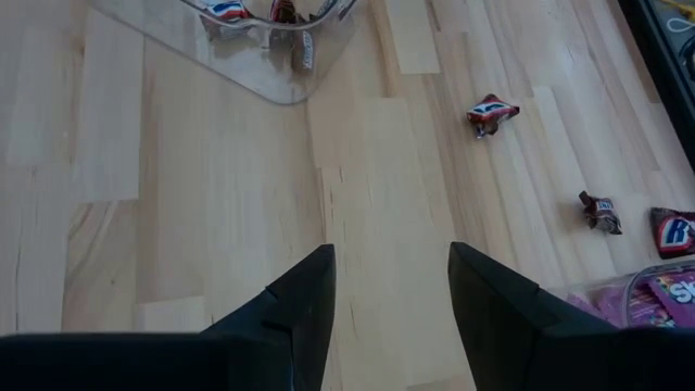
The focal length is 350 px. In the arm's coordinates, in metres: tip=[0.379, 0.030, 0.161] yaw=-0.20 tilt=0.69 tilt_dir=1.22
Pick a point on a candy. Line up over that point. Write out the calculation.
Candy: at (599, 210)
Where the gripper would land: (337, 292)
Gap right in the image ≈ 0.223 m
Gap up in the image ≈ 0.070 m
Image right, in the arm's axes = (cos(yaw), sin(yaw)) = (cos(-0.20), sin(-0.20)) = (0.980, -0.199)
Image up, in the arm's axes = (-sin(yaw), cos(yaw)) = (0.199, 0.980)
Move = gap right × image right + gap up × image up = 0.223 × (0.980, -0.199) + 0.070 × (0.199, 0.980) = (0.232, 0.024) m
Target = tip + move = (0.379, 0.030) + (0.232, 0.024) = (0.611, 0.054) m
Length of the move = √(0.232² + 0.024²) = 0.233 m
Lined up already (within 0.02 m)? 0.233 ≥ 0.02, so no
